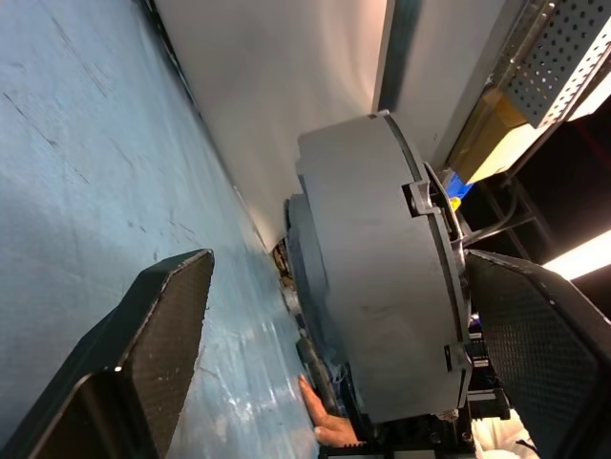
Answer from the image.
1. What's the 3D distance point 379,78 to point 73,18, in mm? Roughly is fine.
Point 379,78 and point 73,18 sit about 624 mm from each other.
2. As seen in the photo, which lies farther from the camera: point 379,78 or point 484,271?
Measured from the camera, the farther of point 379,78 and point 484,271 is point 379,78.
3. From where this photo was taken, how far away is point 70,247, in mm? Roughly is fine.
Along the camera's viewing axis, point 70,247 is 127 mm out.
